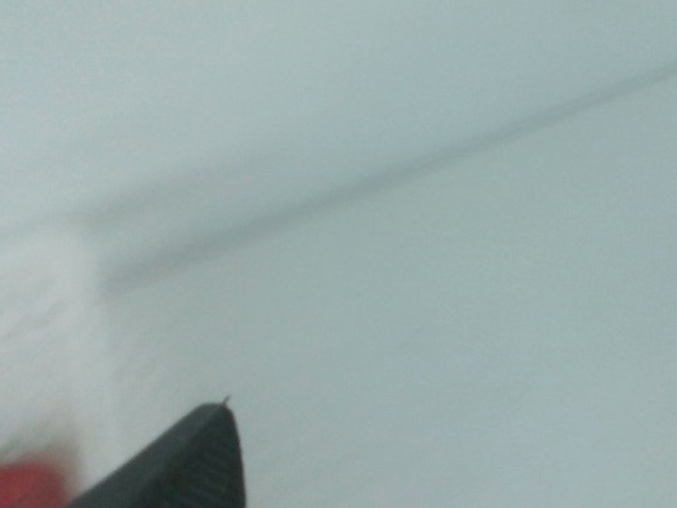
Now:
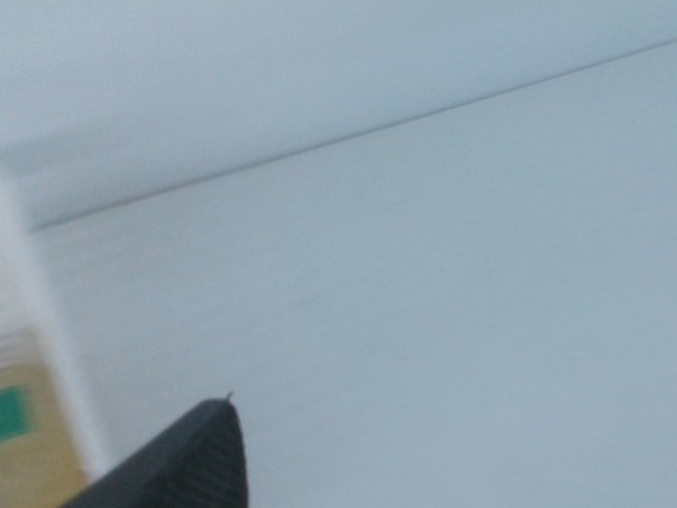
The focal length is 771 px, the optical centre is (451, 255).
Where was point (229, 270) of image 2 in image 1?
[331, 287]
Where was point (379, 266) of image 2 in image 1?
[483, 280]
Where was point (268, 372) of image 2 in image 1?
[365, 396]
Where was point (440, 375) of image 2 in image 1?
[545, 402]
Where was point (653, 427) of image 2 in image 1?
out of view
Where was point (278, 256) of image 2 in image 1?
[380, 271]
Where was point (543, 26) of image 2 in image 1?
[663, 2]
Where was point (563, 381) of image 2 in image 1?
out of view
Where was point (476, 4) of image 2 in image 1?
out of view
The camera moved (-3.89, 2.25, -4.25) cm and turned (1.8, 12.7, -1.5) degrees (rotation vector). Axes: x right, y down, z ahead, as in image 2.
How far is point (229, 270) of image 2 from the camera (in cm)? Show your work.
Match in image 1: (331, 287)
Lens distortion: small
With the camera's turn undone = (331, 287) rotated by (-1.8, -12.7, 1.5) degrees = (145, 308)
Parallax in x = 145 - 229 = -84 px
Pixels from centre = 145 - 451 = -306 px
Depth = (focal length * move right - pixels from centre * move ahead) / parallax = (771 * (-3.89) - (-306) * (-4.25)) / (-84) = (-2999.19 - 1300.5) / (-84) = -4299.69 / (-84) = 51.2 cm
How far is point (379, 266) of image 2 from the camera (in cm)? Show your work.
Match in image 1: (483, 280)
Lens distortion: small
With the camera's turn undone = (483, 280) rotated by (-1.8, -12.7, 1.5) degrees = (309, 304)
Parallax in x = 309 - 379 = -70 px
Pixels from centre = 309 - 451 = -142 px
Depth = (focal length * move right - pixels from centre * move ahead) / parallax = (771 * (-3.89) - (-142) * (-4.25)) / (-70) = (-2999.19 - 603.5) / (-70) = -3602.69 / (-70) = 51.5 cm
